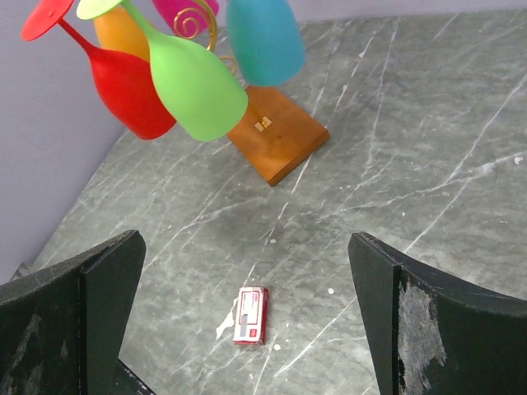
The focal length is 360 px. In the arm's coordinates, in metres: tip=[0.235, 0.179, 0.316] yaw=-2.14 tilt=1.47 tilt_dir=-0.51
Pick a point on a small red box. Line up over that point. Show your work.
Small red box: at (251, 312)
Spot straight below the gripper: (379, 356)
Gap right in the image ≈ -0.148 m
Gap up in the image ≈ 0.060 m
Image right, in the arm's axes = (cos(yaw), sin(yaw)) = (cos(-2.14), sin(-2.14)) = (-0.539, -0.842)
Image up, in the arm's axes = (-sin(yaw), cos(yaw)) = (0.842, -0.539)
Move = gap right * image right + gap up * image up = -0.148 * (-0.539, -0.842) + 0.060 * (0.842, -0.539) = (0.130, 0.092) m
Goal = tip + move = (0.235, 0.179) + (0.130, 0.092) = (0.365, 0.271) m
Distance to move = sqrt(0.130^2 + 0.092^2) = 0.159 m
Lined up already (within 0.02 m)? 0.159 >= 0.02, so no
